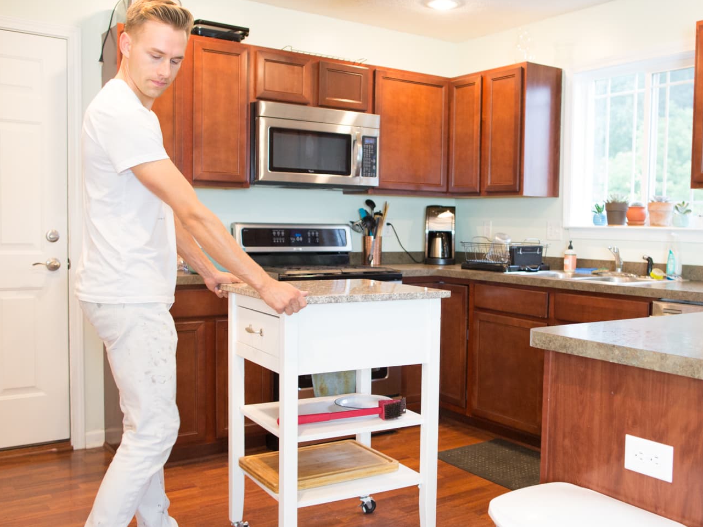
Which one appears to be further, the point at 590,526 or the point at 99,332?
the point at 99,332

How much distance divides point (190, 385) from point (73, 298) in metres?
0.81

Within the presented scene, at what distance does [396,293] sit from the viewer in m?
2.27

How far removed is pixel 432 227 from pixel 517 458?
1.81 meters

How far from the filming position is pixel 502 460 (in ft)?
11.2

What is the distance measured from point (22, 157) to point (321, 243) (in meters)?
1.58

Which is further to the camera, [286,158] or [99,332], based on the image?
[286,158]

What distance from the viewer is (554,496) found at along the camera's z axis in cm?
139

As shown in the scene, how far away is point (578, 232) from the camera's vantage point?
4121 mm

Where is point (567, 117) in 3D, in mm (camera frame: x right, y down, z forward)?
(1277, -862, 4176)

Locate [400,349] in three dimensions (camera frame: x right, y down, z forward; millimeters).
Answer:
(161, 279, 2340)

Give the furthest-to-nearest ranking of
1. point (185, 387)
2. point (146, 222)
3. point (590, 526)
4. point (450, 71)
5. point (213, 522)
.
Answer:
point (450, 71) > point (185, 387) > point (213, 522) > point (146, 222) > point (590, 526)

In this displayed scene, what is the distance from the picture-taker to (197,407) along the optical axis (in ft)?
11.5

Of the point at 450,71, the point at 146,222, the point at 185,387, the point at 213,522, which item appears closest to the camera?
the point at 146,222

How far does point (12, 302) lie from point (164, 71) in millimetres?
2109

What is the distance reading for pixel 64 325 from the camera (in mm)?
3807

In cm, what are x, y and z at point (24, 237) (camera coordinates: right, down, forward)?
(-159, -13, 372)

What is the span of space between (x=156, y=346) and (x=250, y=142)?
6.53 ft

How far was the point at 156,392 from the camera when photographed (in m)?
2.08

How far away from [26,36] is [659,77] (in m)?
3.23

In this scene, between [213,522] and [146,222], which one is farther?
[213,522]

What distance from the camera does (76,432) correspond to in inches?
150

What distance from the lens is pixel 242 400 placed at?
254cm
